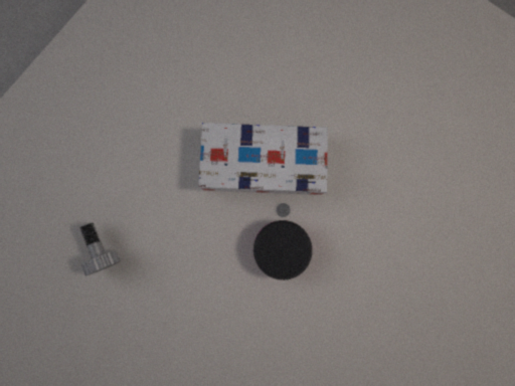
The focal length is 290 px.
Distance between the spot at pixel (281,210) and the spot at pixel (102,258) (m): 0.265 metres
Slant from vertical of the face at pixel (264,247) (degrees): 90°
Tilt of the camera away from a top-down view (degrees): 6°
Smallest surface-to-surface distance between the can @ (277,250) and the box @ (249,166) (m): 0.042 metres
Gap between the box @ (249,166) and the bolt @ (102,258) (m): 0.154 metres
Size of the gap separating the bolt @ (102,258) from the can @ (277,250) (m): 0.195 metres
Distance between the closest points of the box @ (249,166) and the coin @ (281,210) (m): 0.015 metres
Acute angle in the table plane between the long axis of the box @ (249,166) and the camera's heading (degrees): 88°
